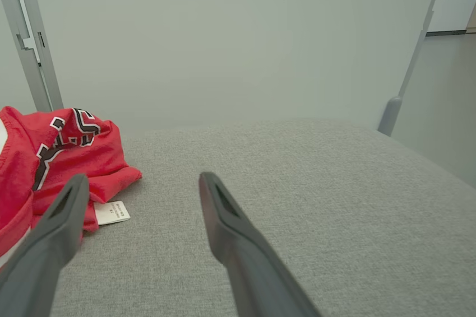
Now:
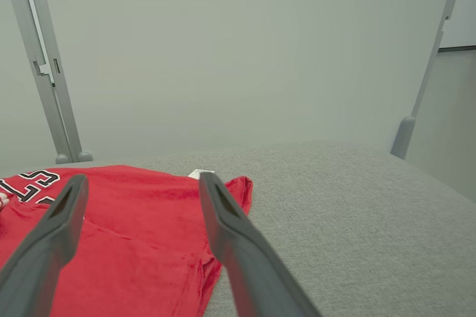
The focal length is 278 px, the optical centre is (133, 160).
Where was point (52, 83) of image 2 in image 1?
[38, 62]
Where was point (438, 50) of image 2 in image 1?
[426, 34]
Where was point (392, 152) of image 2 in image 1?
[379, 128]
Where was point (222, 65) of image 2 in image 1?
[212, 42]
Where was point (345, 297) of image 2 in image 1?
[326, 264]
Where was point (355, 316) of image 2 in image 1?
[335, 282]
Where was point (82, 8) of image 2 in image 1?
out of view
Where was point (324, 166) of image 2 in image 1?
[310, 140]
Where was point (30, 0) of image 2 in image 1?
out of view
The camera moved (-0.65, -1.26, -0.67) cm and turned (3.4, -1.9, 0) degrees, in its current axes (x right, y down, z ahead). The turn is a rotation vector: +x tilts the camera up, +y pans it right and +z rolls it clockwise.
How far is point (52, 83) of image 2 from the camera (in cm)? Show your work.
Same point in image 1: (38, 62)
Lens distortion: small
With the camera's turn undone = (38, 62) rotated by (-3.4, 1.9, 0) degrees = (50, 81)
Shift in x = 50 - 52 = -2 px, too small to triangulate
Estimated depth ≈ 72.7 cm
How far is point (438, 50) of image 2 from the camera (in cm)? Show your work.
Same point in image 1: (426, 34)
Lens distortion: too large to triangulate
Estimated depth ≈ 69.0 cm
